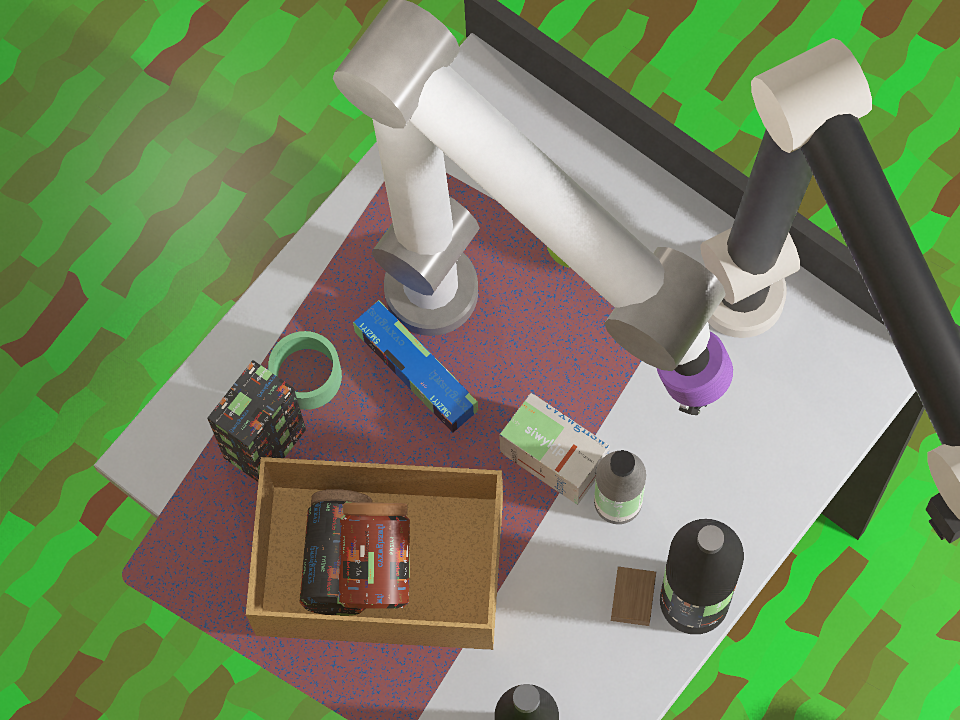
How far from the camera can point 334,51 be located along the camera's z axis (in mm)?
4369

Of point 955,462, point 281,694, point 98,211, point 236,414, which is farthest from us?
point 98,211

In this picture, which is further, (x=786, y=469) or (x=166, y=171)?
(x=166, y=171)

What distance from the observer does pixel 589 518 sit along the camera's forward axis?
10.373 ft

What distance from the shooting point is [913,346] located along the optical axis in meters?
2.573

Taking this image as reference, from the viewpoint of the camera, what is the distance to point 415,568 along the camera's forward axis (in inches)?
123.68

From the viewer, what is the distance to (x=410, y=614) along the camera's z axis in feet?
10.244

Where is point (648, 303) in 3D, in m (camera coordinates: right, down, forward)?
(0.183, -0.061, 2.690)

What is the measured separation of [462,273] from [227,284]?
3.530 ft

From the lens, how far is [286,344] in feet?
10.504

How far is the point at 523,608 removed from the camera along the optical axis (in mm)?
3125

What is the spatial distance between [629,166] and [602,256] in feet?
2.180

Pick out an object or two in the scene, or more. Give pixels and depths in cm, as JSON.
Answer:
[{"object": "box", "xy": [415, 366], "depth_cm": 318.9}]

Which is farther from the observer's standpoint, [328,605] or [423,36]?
[328,605]

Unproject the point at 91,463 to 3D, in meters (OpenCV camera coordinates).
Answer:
(-0.650, 0.173, 4.132)

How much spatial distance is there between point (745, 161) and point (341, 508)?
1457 millimetres

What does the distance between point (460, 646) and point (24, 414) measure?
1.322m

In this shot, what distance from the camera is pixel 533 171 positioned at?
2.642 m
